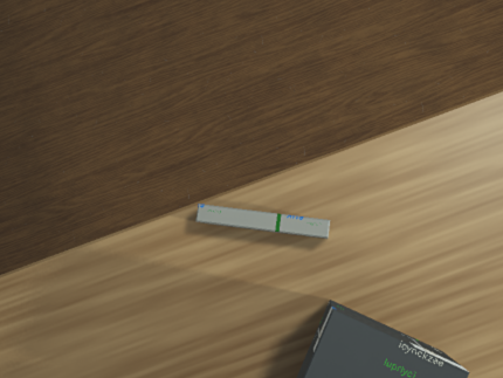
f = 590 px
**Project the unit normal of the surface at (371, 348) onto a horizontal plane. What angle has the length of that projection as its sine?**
About 0 degrees.

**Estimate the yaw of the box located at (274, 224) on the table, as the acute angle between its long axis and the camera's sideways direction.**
About 8 degrees.

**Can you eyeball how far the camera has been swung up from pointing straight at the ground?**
About 9 degrees.

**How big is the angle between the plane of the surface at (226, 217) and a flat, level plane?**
About 1 degree.

